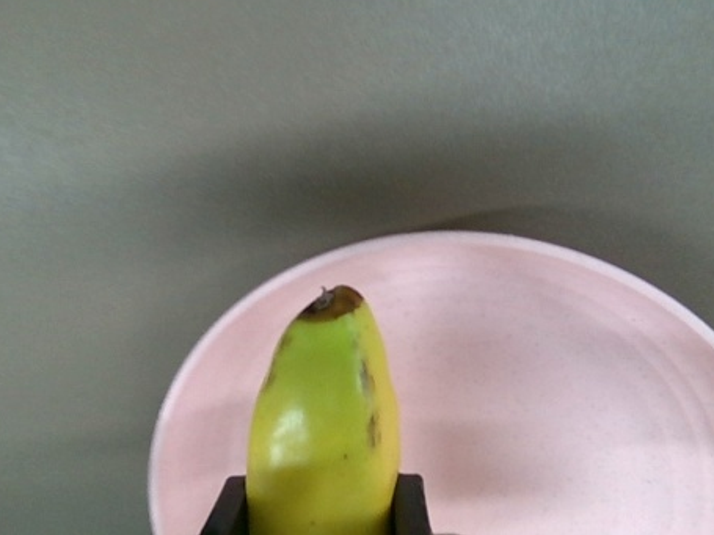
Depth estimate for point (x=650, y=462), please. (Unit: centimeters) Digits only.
19.0

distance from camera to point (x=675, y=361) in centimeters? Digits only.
17.3

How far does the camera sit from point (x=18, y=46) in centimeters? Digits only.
19.4

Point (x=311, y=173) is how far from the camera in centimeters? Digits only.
18.9

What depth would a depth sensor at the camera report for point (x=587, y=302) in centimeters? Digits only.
17.5

